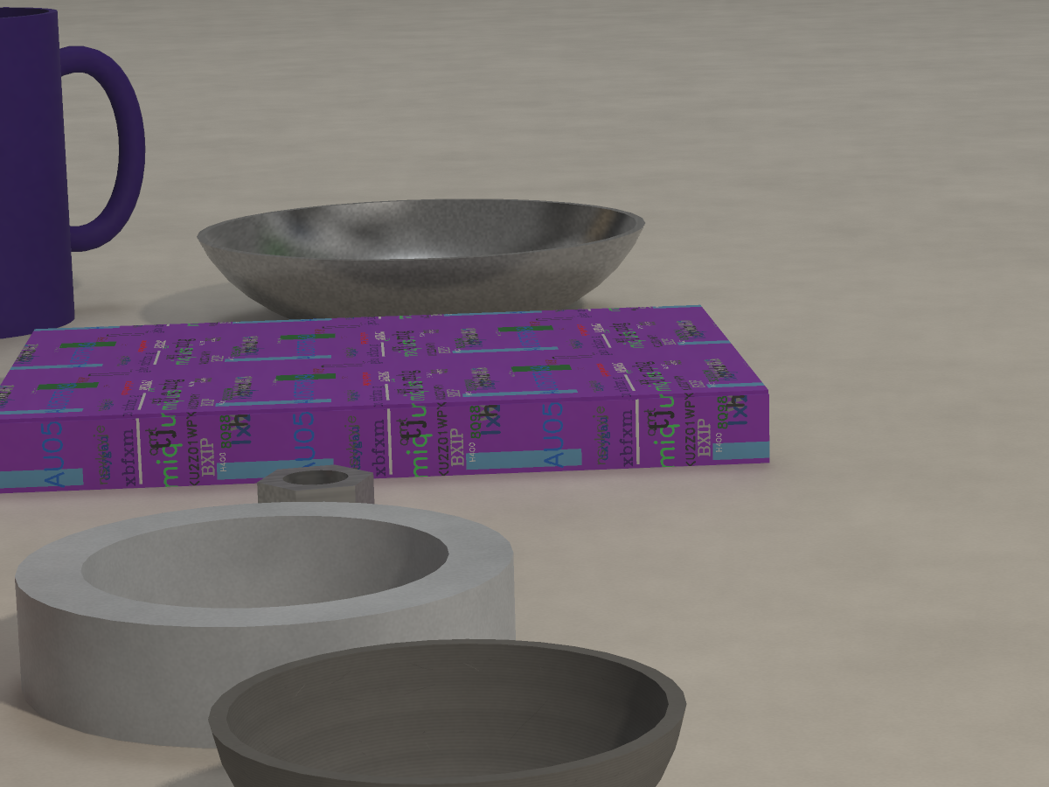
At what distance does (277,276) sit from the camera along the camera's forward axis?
0.944 meters

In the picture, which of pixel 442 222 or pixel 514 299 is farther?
pixel 442 222

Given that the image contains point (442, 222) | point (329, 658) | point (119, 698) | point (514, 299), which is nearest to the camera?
point (329, 658)

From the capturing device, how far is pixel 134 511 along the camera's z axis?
2.403 feet

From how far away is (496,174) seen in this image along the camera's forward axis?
145.2cm

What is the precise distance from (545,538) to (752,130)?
3.171 feet

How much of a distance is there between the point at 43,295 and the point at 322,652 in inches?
19.64

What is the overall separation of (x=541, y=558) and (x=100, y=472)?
0.146 meters

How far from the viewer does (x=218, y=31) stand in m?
2.633

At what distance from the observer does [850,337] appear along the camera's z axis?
95.9 cm

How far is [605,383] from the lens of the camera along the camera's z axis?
783 millimetres

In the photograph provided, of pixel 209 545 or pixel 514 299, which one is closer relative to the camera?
pixel 209 545

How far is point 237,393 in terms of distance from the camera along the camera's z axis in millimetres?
783

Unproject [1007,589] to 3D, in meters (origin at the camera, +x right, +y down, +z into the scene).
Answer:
(0.109, 0.044, 0.636)

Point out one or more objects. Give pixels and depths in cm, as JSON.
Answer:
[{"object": "bowl", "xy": [420, 239], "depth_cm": 107.0}]

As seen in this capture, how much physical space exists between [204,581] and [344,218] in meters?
0.461

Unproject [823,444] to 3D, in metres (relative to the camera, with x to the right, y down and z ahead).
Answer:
(0.084, 0.014, 0.791)

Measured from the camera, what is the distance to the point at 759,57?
2168 millimetres
